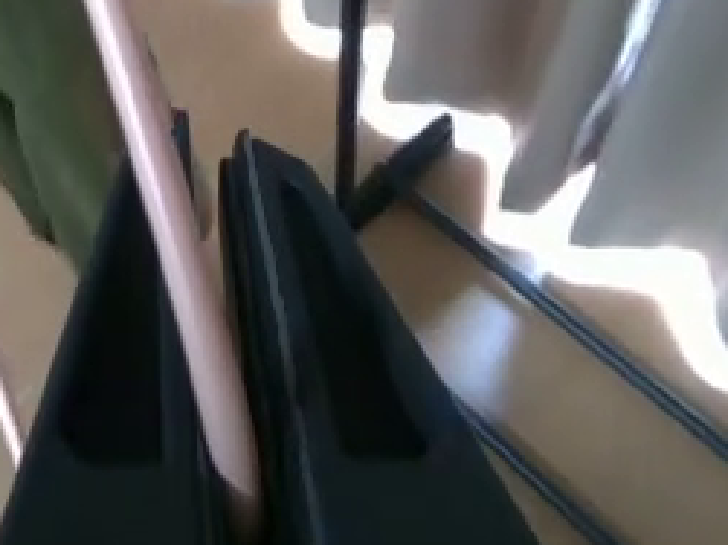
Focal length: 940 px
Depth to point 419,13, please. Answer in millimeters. ~1042 mm.
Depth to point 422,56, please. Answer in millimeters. ~1100 mm.
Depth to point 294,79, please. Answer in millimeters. ~1240 mm.
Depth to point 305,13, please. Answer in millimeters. ~1152 mm.
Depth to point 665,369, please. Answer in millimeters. ~1116 mm.
